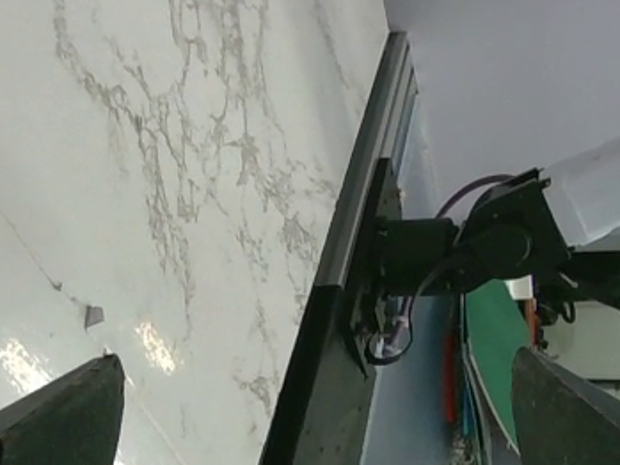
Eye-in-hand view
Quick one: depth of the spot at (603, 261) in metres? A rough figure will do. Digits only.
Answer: 1.00
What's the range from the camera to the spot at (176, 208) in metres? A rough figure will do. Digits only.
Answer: 0.29
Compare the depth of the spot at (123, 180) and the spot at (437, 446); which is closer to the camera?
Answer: spot at (123, 180)
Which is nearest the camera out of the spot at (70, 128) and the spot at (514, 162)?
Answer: spot at (70, 128)
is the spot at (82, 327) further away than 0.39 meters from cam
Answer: no
